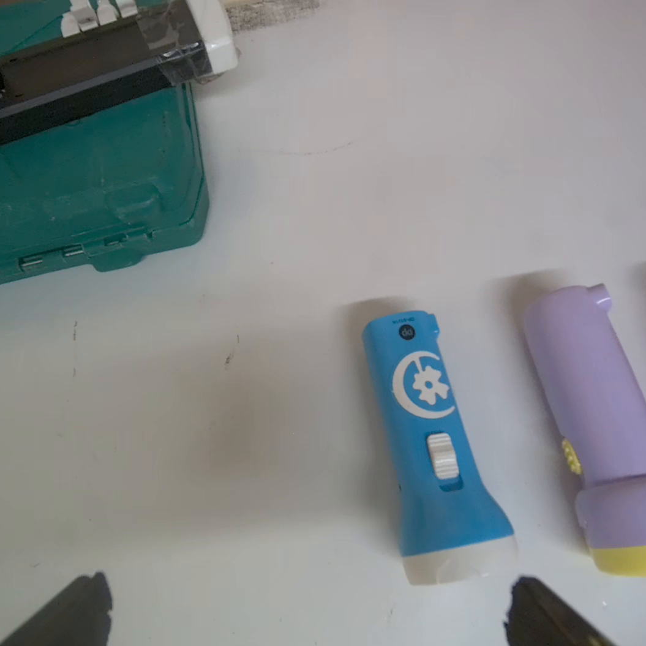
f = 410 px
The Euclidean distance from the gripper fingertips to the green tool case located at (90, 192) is 21.0 centimeters.
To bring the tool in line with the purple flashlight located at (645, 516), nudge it right.
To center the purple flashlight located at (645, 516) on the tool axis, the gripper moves 13.5 centimeters to the right and 3.5 centimeters down.
